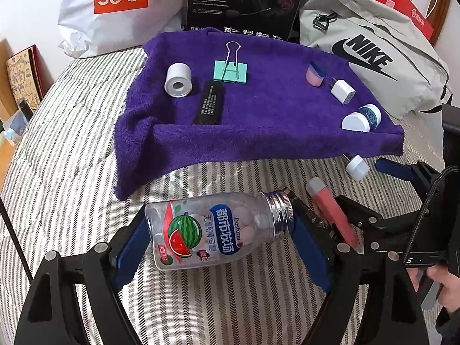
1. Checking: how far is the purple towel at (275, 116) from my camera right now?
20.9 centimeters
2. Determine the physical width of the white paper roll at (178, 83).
2.7 centimeters
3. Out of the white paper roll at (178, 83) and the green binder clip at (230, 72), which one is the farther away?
the green binder clip
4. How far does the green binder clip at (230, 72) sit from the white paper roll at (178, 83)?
7.1 centimeters
